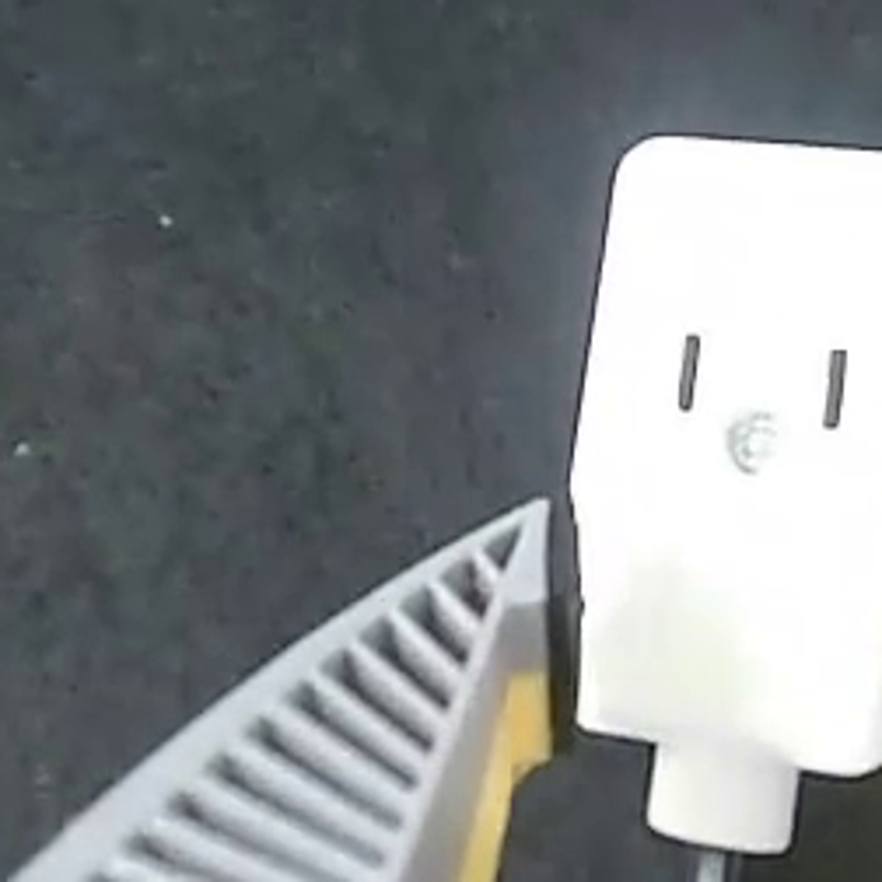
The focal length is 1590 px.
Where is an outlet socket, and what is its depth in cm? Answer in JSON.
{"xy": [764, 358], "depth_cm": 12.7}
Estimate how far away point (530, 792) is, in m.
0.151
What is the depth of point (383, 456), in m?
0.161
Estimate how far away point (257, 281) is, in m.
0.168
